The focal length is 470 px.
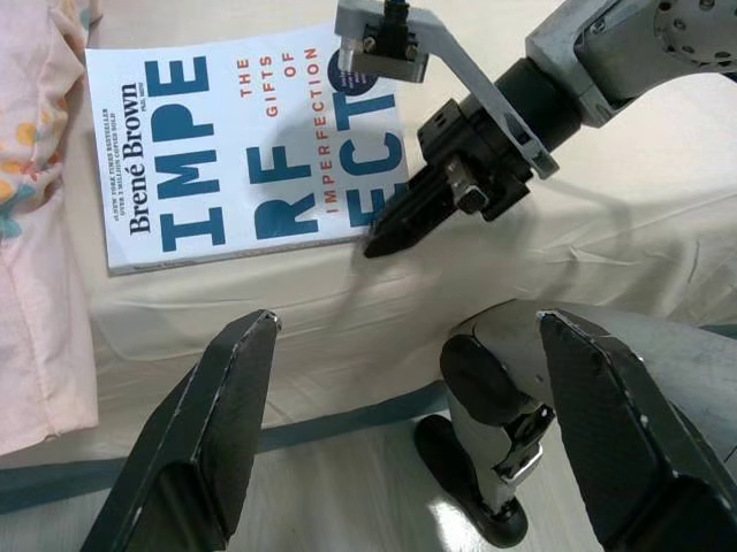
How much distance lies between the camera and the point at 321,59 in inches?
13.03

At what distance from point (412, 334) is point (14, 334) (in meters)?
0.26

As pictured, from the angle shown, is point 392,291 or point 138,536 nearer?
point 138,536

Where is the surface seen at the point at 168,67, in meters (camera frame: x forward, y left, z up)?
(0.325, 0.143, 0.143)

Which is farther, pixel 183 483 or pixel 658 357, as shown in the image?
pixel 658 357

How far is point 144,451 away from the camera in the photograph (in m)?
0.07

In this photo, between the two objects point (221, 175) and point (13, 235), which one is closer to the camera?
point (13, 235)

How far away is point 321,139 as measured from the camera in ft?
1.07

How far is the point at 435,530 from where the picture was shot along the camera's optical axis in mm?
617

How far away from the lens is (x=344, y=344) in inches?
14.15

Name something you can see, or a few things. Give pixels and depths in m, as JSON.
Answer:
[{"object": "book", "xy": [248, 144], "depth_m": 0.324}]

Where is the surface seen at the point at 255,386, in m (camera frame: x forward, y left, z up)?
(0.093, 0.023, -0.023)

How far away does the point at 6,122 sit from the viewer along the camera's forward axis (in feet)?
0.95

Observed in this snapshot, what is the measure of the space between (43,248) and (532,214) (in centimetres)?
32.4

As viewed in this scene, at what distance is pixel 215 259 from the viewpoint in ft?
1.03

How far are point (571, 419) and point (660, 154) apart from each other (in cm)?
37.4

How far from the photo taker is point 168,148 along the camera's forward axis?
0.32 m

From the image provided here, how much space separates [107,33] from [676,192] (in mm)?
513
